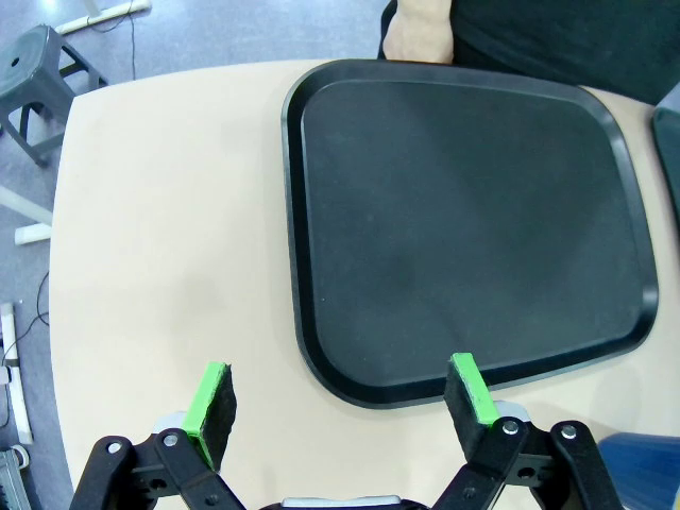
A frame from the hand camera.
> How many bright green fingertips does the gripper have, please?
Two
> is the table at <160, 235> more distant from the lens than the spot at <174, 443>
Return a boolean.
True
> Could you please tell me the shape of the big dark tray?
Rectangular with rounded corners
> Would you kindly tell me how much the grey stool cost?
I'm afraid the photo can't show what the stool cost.
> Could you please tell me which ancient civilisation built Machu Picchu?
The Inca
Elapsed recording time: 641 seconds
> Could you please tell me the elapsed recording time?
The elapsed recording time is 641 seconds.
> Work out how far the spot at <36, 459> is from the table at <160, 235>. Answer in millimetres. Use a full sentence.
In the real scene, the spot at <36, 459> and the table at <160, 235> are separated by 1364 millimeters, point to point.
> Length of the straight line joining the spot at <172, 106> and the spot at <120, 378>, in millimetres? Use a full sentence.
The real-world distance between the spot at <172, 106> and the spot at <120, 378> is approximately 213 millimeters.
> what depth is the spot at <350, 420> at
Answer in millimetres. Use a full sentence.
From the look of it, the spot at <350, 420> is 249 millimeters from the camera.
